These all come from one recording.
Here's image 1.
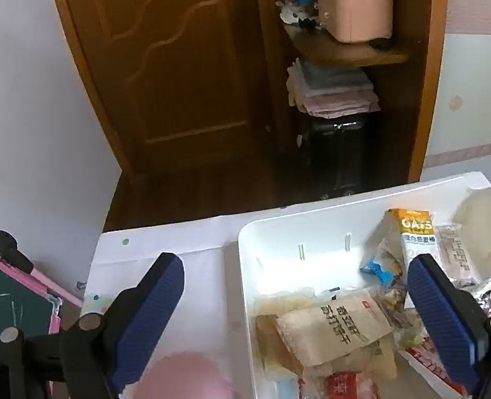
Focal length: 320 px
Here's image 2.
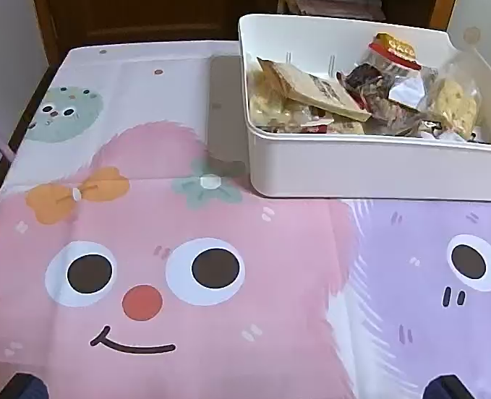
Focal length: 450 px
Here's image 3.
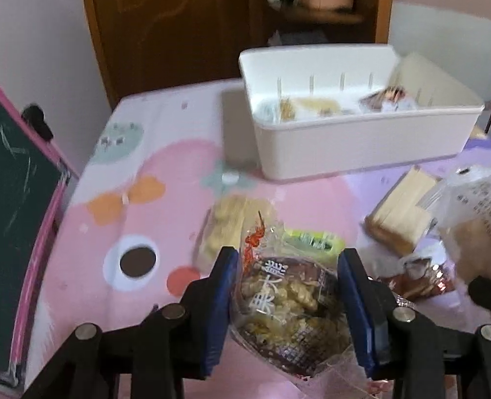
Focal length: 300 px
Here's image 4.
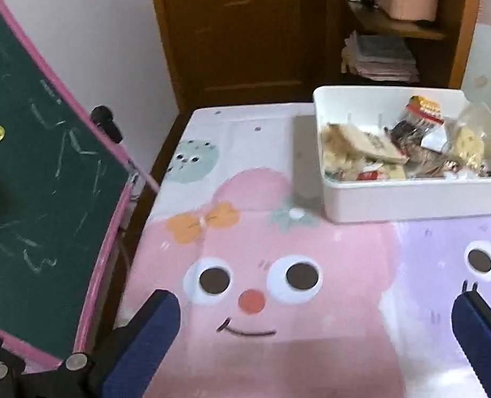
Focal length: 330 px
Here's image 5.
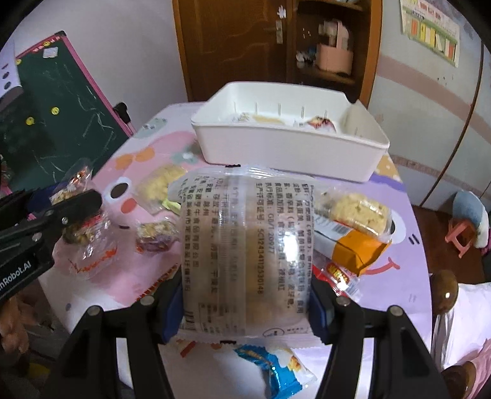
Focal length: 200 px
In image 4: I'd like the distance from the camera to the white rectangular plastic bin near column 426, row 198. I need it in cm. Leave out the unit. 37.5
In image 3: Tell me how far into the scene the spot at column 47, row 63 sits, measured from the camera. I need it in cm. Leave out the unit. 93.3
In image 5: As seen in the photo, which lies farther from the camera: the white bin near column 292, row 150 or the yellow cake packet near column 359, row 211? white bin
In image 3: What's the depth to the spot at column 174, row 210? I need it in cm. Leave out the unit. 34.5
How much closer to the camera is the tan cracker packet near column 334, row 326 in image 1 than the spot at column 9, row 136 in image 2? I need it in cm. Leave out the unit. 111.5
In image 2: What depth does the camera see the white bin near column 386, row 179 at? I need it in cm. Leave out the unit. 41.7
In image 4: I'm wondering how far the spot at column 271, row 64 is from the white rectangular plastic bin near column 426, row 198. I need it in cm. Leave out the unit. 143.1
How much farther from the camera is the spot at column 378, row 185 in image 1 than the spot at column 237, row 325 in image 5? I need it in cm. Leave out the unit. 111.8
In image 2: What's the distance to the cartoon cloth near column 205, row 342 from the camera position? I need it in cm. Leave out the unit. 33.7
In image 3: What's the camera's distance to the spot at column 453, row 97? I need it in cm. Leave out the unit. 35.6
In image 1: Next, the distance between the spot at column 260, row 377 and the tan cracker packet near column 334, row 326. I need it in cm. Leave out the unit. 8.4
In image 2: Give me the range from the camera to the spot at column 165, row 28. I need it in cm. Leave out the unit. 165.6
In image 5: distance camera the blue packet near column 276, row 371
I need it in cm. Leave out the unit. 11.5
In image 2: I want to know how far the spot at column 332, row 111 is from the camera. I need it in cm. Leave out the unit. 46.0
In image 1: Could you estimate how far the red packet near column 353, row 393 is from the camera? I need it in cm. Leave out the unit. 23.2
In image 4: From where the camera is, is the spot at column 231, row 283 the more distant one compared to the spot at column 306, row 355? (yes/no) Yes
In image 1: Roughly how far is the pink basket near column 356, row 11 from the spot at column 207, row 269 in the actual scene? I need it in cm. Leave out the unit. 75.6
